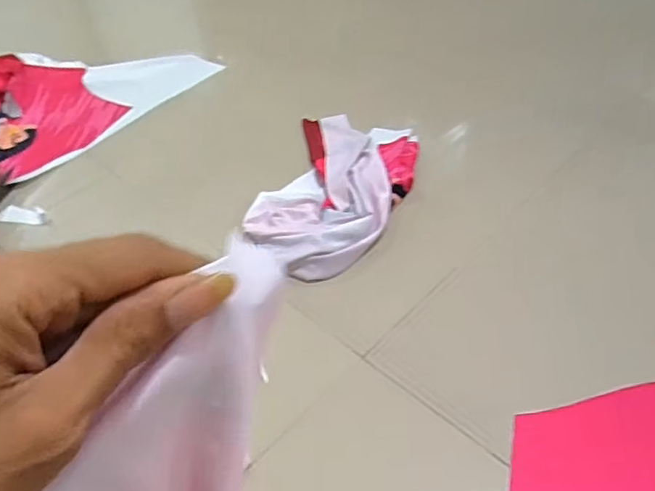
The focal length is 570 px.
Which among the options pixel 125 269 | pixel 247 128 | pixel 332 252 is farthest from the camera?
pixel 247 128

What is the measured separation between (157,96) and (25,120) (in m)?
0.272

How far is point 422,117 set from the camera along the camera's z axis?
1445mm

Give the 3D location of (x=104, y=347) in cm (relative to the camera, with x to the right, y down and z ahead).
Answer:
(-6.5, 3.0, 16.4)

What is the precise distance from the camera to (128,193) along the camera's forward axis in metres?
1.009

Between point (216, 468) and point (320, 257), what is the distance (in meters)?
0.547

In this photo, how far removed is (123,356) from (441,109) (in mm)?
1345

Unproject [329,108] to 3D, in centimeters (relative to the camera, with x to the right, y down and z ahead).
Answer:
(0.5, -32.0, 133.4)

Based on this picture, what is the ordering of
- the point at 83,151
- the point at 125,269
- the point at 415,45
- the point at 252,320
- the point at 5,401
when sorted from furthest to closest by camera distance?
the point at 415,45
the point at 83,151
the point at 252,320
the point at 125,269
the point at 5,401

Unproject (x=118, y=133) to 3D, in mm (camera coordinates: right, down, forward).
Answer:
(-409, -220, 1107)

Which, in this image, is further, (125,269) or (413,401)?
(413,401)

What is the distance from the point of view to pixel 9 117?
1162mm

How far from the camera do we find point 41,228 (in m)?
0.928

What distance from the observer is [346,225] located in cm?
79.3

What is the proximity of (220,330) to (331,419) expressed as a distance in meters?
0.462

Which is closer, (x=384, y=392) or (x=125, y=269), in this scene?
(x=125, y=269)

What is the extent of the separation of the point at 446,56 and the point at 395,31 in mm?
153

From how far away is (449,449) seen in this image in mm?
585

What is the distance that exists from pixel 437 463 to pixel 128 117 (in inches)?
35.65

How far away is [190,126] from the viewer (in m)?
1.160

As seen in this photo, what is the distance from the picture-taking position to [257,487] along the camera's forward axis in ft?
1.893

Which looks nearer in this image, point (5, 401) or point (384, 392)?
point (5, 401)

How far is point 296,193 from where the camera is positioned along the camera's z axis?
2.903 ft
